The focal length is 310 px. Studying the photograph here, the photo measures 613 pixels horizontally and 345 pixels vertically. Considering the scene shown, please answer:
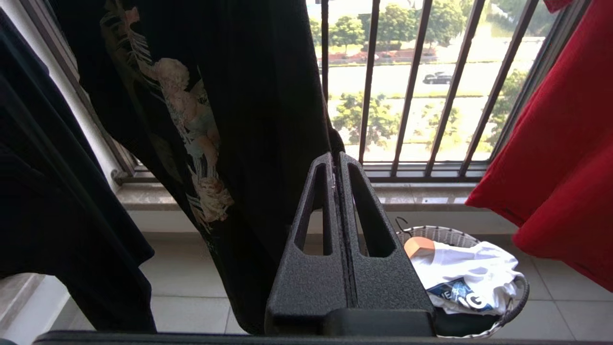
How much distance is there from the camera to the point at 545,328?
112.9cm

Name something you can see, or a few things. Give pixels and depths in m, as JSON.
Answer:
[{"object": "laundry basket", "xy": [519, 292], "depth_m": 0.797}]

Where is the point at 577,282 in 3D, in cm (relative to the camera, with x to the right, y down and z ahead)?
(109.3, 41.8, 123.9)

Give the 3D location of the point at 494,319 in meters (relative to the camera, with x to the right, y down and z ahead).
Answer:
(0.488, 0.364, 0.796)

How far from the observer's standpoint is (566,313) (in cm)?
116.2

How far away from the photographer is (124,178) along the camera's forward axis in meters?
1.278

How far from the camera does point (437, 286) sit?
0.863m

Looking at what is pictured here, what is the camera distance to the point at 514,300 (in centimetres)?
79.5

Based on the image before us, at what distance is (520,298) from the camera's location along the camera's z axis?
0.785 m

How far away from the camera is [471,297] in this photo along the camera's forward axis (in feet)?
2.723

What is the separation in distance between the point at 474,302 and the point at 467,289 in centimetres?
3.8

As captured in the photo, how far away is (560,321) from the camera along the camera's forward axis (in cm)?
114.5
